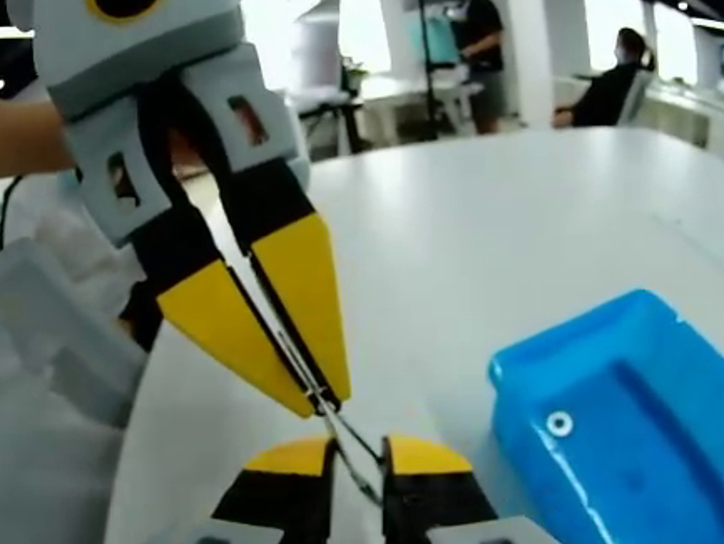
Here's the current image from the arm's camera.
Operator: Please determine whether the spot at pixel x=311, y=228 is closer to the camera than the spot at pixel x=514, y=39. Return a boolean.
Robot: True
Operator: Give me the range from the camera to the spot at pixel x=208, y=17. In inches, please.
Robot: 3.4
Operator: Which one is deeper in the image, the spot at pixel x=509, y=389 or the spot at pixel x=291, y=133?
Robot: spot at pixel x=509, y=389
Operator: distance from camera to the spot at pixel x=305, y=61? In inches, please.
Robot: 29.3
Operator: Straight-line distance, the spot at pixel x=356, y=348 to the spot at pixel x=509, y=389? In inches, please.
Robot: 5.1
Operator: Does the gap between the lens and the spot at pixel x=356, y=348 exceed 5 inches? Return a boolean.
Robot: True
